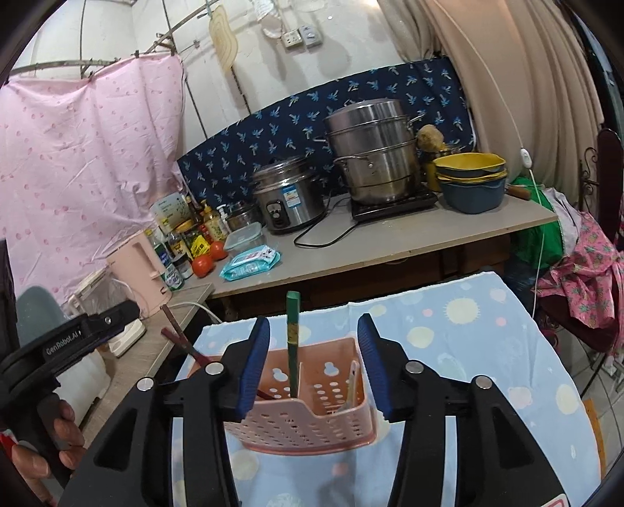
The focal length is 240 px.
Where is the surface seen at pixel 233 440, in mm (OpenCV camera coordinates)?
(-118, 263, 271)

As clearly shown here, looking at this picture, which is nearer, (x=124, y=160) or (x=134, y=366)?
(x=134, y=366)

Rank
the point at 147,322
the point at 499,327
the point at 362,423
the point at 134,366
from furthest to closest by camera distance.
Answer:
the point at 147,322
the point at 134,366
the point at 499,327
the point at 362,423

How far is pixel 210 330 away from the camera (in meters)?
0.538

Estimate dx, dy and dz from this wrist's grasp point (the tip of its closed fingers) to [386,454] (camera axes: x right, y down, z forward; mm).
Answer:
(85, 188, 78)

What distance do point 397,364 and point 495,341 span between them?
0.326 m

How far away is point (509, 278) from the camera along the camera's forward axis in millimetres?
721

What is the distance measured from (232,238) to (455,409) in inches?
35.74

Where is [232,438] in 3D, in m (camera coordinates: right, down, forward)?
(-0.121, 0.261, 0.274)

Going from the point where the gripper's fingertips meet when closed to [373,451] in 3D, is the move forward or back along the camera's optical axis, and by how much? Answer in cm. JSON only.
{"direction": "forward", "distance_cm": 8.7}

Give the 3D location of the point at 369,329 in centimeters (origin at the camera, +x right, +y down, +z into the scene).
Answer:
(2.5, 3.1, 10.5)

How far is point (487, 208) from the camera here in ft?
1.820

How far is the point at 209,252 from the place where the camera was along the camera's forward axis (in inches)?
35.31

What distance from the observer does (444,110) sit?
0.736 metres

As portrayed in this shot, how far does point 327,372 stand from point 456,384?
19.5 cm

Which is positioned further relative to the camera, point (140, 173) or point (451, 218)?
point (140, 173)

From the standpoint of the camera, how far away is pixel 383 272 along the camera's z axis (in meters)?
0.684

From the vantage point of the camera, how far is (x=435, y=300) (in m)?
0.405

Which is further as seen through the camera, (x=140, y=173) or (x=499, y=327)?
(x=140, y=173)

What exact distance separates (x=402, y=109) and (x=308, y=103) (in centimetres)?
46.4

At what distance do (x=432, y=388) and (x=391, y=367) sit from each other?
19mm

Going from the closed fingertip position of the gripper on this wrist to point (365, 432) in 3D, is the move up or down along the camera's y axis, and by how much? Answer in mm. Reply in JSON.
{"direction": "down", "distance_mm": 155}

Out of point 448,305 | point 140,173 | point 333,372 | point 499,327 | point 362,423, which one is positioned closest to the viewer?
point 362,423

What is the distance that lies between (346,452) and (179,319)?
517mm

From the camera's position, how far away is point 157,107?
2.757ft

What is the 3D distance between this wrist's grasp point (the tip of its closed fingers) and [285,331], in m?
0.354

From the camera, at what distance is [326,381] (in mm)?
251
